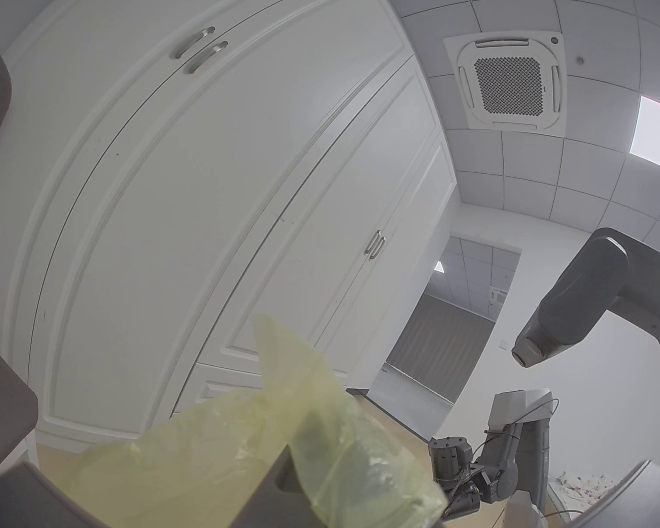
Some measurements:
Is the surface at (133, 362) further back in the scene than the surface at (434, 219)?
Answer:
no
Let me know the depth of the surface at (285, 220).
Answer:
59.1 cm
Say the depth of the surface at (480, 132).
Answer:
172.8 cm
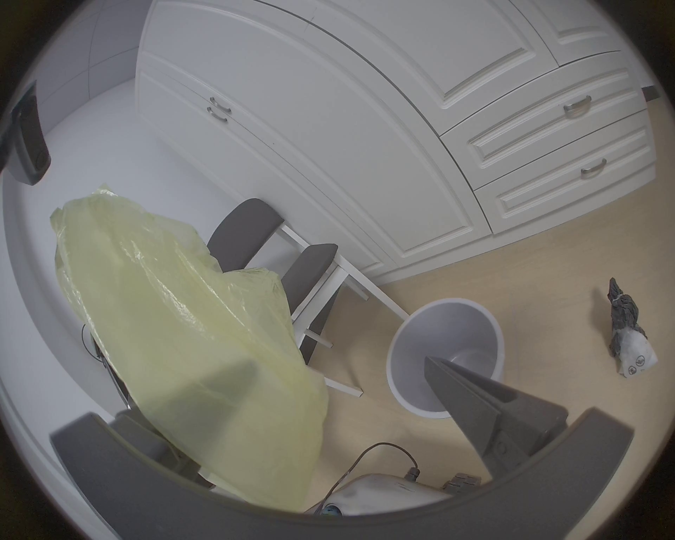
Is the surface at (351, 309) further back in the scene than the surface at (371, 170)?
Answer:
yes
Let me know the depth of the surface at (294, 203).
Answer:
70.4 cm
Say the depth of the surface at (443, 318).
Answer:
36.7 cm
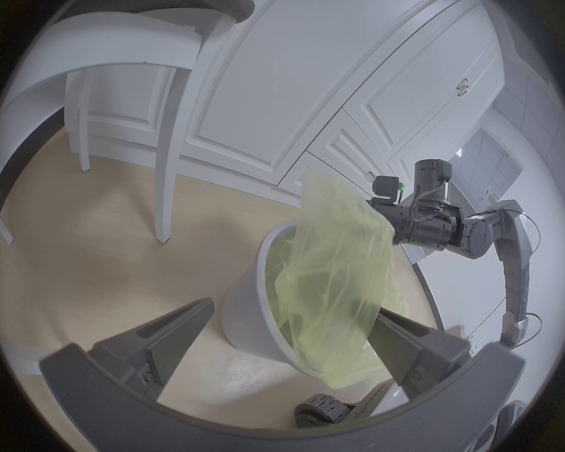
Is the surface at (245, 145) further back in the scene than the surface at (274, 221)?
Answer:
no
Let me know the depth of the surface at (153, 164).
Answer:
38.0 cm
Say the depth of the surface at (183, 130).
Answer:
15.6 cm
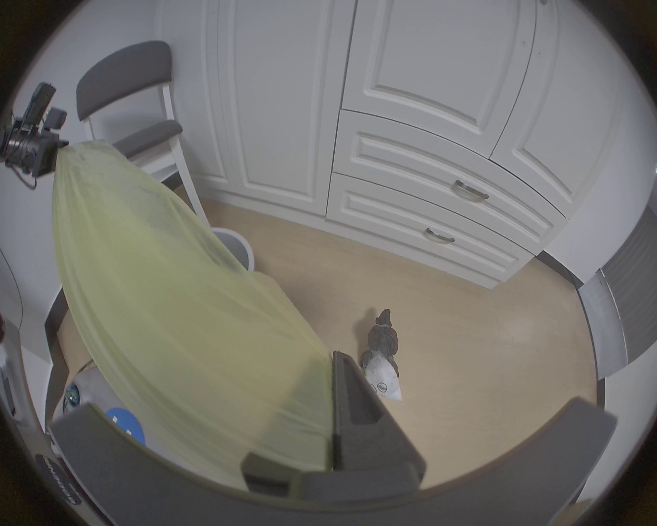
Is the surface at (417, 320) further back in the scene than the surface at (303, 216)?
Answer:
no
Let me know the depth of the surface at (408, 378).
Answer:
41.1 cm
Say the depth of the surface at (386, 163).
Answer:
42.8 cm
